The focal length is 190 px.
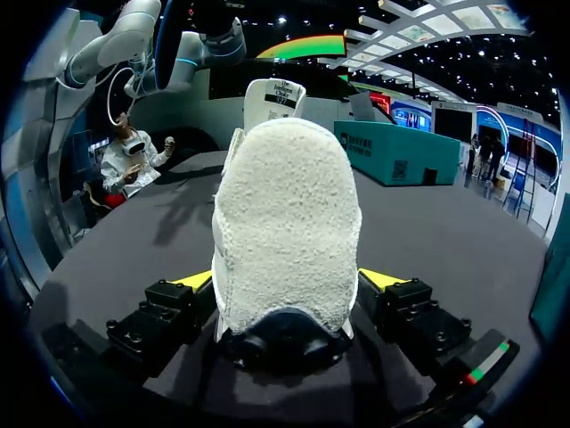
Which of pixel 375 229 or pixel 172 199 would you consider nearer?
pixel 375 229

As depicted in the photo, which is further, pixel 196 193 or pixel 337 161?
pixel 196 193

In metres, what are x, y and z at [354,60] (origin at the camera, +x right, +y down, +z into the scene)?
(2.238, -4.993, 4.795)

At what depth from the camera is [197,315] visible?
0.230 ft

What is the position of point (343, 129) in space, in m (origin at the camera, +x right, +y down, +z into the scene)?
(0.182, -0.253, 0.579)

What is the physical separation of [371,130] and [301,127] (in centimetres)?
43.2

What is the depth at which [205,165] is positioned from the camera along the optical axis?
59.9 centimetres

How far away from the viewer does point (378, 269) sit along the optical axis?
16.4 centimetres

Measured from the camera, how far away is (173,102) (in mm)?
1976

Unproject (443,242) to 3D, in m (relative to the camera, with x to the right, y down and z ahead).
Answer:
(0.212, 0.050, 0.192)

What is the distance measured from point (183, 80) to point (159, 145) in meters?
2.453

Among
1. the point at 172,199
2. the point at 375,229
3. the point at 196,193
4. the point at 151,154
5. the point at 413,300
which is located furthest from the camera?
the point at 151,154

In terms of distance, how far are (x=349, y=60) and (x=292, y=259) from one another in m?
7.185

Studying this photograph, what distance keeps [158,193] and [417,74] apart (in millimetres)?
8358

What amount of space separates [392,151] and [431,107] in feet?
25.437

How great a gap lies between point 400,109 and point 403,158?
22.353 feet

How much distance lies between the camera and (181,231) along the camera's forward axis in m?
0.227

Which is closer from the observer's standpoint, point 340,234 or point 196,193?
point 340,234

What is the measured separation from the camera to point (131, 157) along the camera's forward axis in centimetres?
92.3

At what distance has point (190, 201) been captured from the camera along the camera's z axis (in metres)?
0.319

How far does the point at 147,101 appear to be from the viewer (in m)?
1.868

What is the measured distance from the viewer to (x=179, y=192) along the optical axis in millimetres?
364

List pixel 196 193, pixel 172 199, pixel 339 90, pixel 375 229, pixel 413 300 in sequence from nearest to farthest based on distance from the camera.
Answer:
pixel 413 300 < pixel 375 229 < pixel 172 199 < pixel 196 193 < pixel 339 90
